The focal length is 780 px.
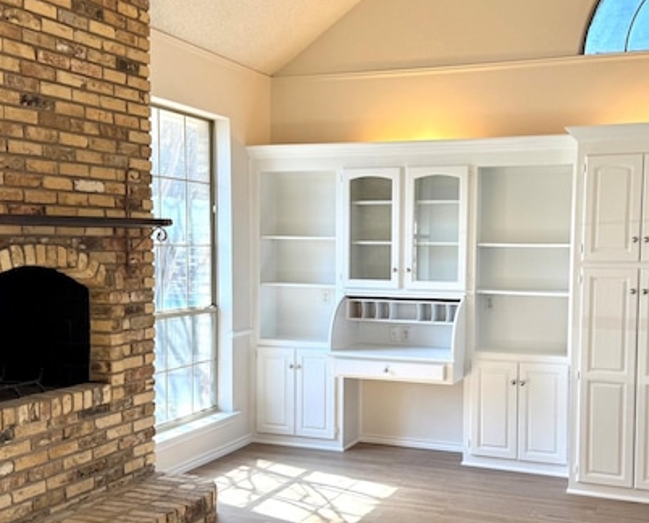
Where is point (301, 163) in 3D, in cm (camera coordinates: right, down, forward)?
(-16, -70, 567)

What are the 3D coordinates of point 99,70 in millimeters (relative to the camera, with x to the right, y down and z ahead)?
(-1124, -959, 4088)

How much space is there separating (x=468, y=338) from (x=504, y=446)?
2.48ft

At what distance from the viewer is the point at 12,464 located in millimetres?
3546

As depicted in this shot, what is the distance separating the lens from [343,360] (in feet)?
17.6

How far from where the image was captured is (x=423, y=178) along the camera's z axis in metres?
5.31

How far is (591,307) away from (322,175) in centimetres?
233

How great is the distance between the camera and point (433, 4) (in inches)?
217

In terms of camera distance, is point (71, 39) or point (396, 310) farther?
point (396, 310)

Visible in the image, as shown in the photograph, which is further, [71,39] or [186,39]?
[186,39]

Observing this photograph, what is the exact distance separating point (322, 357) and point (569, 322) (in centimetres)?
176

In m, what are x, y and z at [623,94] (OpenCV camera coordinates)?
(1.94, -1.09, 4.97)

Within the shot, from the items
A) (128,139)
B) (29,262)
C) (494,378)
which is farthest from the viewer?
(494,378)

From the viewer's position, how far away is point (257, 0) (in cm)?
503

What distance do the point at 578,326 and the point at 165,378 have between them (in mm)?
2630

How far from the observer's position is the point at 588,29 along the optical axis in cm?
512

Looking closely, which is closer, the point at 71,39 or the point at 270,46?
the point at 71,39

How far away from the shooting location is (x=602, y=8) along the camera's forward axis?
510cm

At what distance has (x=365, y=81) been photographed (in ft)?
19.0

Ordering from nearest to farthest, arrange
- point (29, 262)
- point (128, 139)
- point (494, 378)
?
point (29, 262) → point (128, 139) → point (494, 378)

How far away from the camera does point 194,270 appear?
541cm

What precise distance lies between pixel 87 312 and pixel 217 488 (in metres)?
1.26

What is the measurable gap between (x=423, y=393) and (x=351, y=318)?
0.77 meters
